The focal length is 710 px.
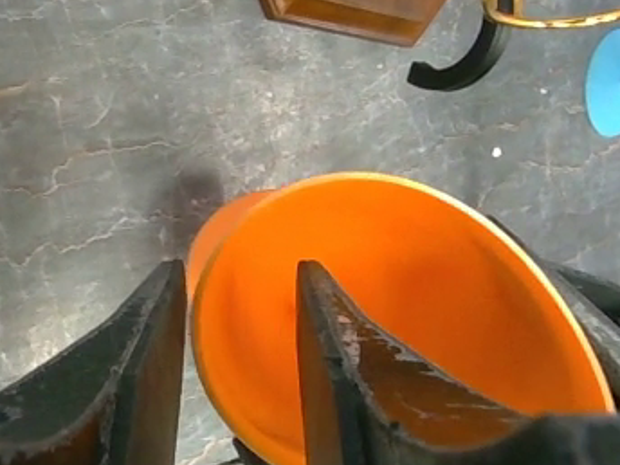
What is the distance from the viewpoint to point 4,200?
25.7 centimetres

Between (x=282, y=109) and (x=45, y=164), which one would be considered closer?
(x=45, y=164)

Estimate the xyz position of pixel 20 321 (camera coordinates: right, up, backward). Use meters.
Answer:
(-0.114, -0.035, -0.272)

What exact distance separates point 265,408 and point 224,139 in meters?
0.17

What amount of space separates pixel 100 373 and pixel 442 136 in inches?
13.27

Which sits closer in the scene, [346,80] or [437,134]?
[346,80]

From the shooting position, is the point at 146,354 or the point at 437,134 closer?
the point at 146,354

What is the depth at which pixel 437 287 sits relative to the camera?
17.1 cm

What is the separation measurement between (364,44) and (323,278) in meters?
0.24

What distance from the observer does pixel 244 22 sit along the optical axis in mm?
303

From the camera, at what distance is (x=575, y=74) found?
0.47 m

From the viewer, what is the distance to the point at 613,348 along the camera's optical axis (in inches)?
6.19

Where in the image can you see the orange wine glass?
[417, 305]

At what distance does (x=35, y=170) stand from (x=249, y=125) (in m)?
0.10

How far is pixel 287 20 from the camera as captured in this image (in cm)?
31.1

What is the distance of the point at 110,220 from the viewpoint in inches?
11.27

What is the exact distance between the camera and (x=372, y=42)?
13.88 inches

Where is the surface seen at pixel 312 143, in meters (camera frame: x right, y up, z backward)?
(0.001, 0.044, -0.343)
